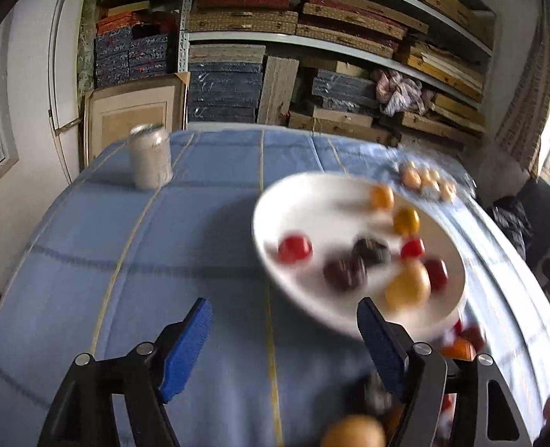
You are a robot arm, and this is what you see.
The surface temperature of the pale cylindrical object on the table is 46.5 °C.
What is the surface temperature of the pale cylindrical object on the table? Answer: The surface temperature of the pale cylindrical object is 46.5 °C.
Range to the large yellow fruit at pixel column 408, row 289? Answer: approx. 0.175 metres
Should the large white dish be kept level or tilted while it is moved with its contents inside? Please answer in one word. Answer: Level
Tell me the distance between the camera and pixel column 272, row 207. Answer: approx. 0.269 metres
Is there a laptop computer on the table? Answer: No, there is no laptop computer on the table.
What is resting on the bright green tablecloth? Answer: The tablecloth is not bright green but mainly dark blue, and fruit-like items and a large white dish rest on it.
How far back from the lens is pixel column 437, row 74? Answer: approx. 0.926 metres
